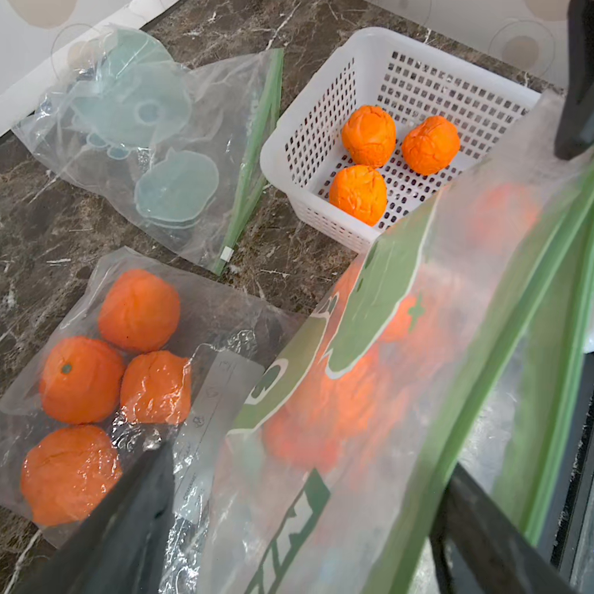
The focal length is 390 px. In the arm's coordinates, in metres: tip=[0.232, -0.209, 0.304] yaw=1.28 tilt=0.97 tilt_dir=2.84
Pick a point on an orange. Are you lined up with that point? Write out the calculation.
Orange: at (72, 471)
Where the gripper would land if lowered straight down: (288, 473)
Error right in the picture ≈ -0.170 m
Error up in the picture ≈ 0.001 m
Picture right, in the arm's axes = (cos(yaw), sin(yaw)) = (cos(1.28), sin(1.28)) = (0.287, 0.958)
Picture up, in the arm's axes = (-sin(yaw), cos(yaw)) = (-0.958, 0.287)
Move = error right × picture right + error up × picture up = -0.170 × (0.287, 0.958) + 0.001 × (-0.958, 0.287) = (-0.050, -0.163) m
Goal = tip + move = (0.232, -0.209) + (-0.050, -0.163) = (0.182, -0.372) m
Length of the move = √((-0.050)² + (-0.163)²) = 0.170 m
Lined up (within 0.02 m)? 0.170 ≥ 0.02, so no
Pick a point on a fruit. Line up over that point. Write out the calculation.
Fruit: at (83, 366)
Where the gripper would land if lowered straight down: (288, 473)
Error right in the picture ≈ -0.177 m
Error up in the picture ≈ 0.075 m
Picture right, in the arm's axes = (cos(yaw), sin(yaw)) = (cos(1.28), sin(1.28)) = (0.287, 0.958)
Picture up, in the arm's axes = (-sin(yaw), cos(yaw)) = (-0.958, 0.287)
Move = error right × picture right + error up × picture up = -0.177 × (0.287, 0.958) + 0.075 × (-0.958, 0.287) = (-0.123, -0.148) m
Goal = tip + move = (0.232, -0.209) + (-0.123, -0.148) = (0.109, -0.357) m
Length of the move = √((-0.123)² + (-0.148)²) = 0.192 m
Lined up before the move (within 0.02 m)? 0.192 ≥ 0.02, so no
